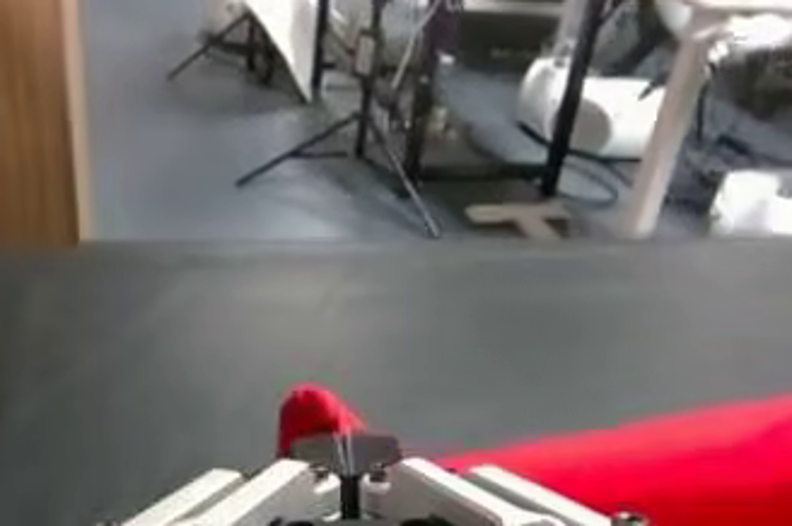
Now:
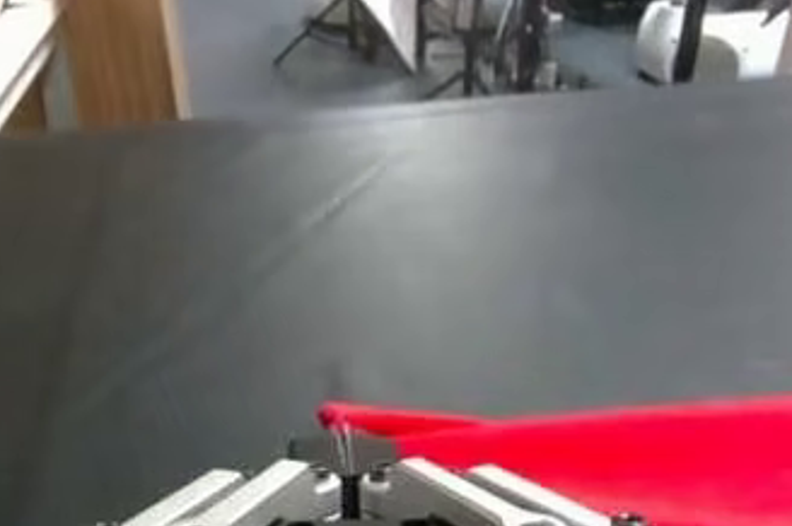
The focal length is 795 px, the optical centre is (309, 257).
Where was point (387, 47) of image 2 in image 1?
[284, 72]
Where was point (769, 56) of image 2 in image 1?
[639, 129]
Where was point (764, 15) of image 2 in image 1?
[638, 89]
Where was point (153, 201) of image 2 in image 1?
[59, 360]
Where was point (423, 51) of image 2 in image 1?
[319, 81]
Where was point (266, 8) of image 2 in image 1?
[163, 15]
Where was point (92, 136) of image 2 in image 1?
out of view
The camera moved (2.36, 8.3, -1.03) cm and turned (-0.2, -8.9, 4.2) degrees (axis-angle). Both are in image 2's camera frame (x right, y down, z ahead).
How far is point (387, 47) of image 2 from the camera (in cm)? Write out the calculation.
Same point in image 1: (284, 72)
Lens distortion: small
With the camera's turn undone = (284, 72) rotated by (0.2, 8.9, -4.2) degrees = (394, 66)
Parallax in y = 66 - 47 = 19 px
Pixels from centre = 66 - 257 = -191 px
Depth = (focal length × move down - pixels from centre × move ahead) / parallax = (795 × 8.3 - (-191) × (-1.03)) / 19 = (6598.5 - 196.73) / 19 = 6401.77 / 19 = 336.9 cm
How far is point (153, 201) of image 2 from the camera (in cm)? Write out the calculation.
Same point in image 1: (59, 360)
Lens distortion: small
With the camera's turn undone = (59, 360) rotated by (0.2, 8.9, -4.2) degrees = (197, 367)
Parallax in y = 367 - 201 = 166 px
Pixels from centre = 367 - 257 = 110 px
Depth = (focal length × move down - pixels from centre × move ahead) / parallax = (795 × 8.3 - 110 × (-1.03)) / 166 = (6598.5 - (-113.3)) / 166 = 6711.8 / 166 = 40.4 cm
